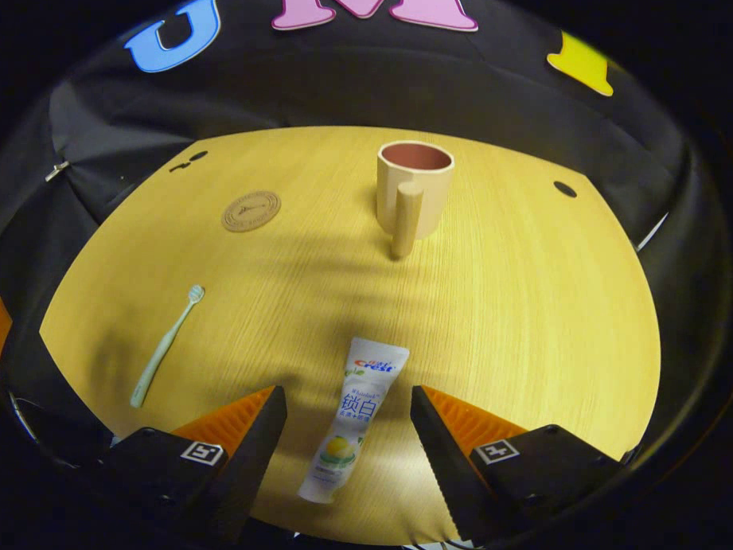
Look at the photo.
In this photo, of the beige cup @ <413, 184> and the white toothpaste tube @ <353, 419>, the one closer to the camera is the white toothpaste tube.
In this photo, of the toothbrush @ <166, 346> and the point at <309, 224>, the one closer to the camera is the toothbrush @ <166, 346>.
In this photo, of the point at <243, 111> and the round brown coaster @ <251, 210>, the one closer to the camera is the round brown coaster @ <251, 210>.
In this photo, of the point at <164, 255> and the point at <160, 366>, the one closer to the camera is the point at <160, 366>.
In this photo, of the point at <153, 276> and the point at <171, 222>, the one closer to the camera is the point at <153, 276>.
